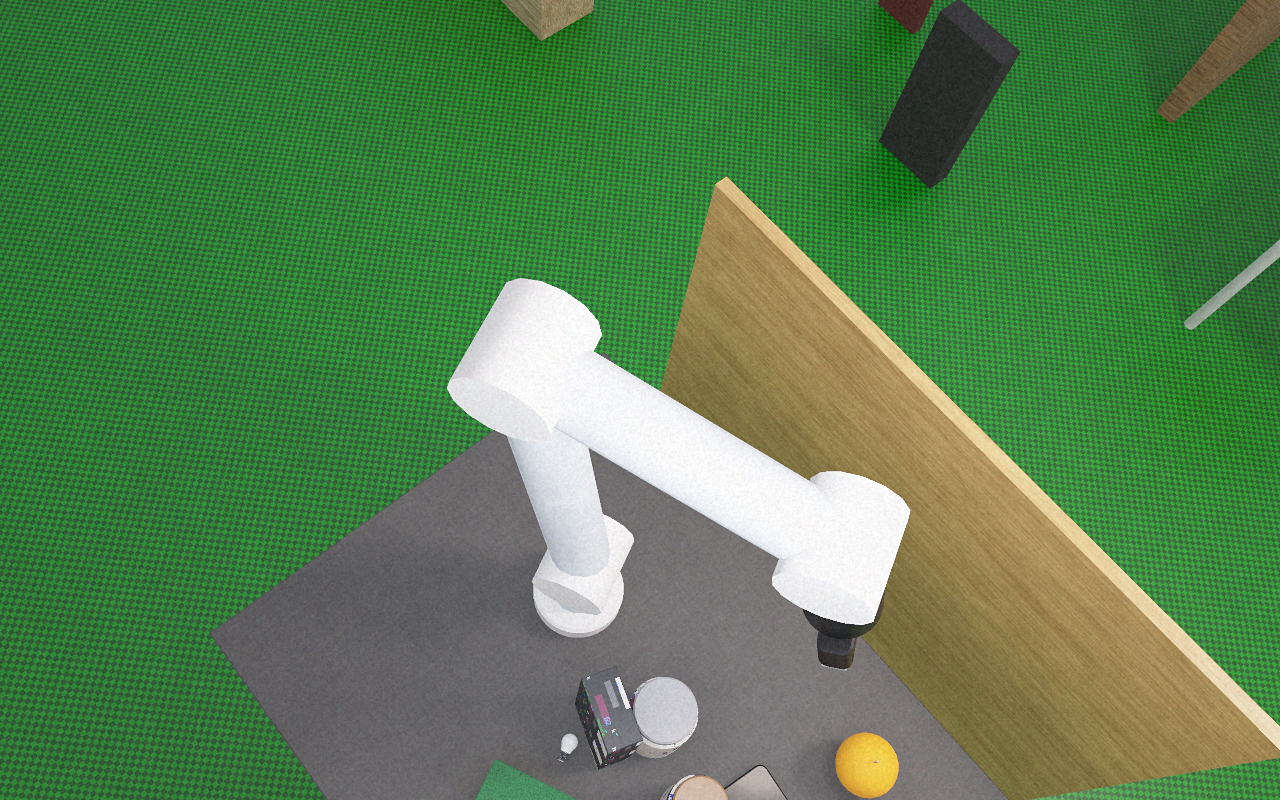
Which is further off, the spot at [159, 169] or the bulb at [567, 747]?
Answer: spot at [159, 169]
Which is further off, the box at [607, 718] or the spot at [705, 578]?
Answer: spot at [705, 578]
Which is further off, the spot at [195, 244] or the jar at [663, 715]?
Answer: spot at [195, 244]
Which is further off, the spot at [689, 397] or the spot at [604, 378]?
Answer: spot at [689, 397]
Which is further off, the spot at [210, 154] or the spot at [733, 796]?
Answer: spot at [210, 154]
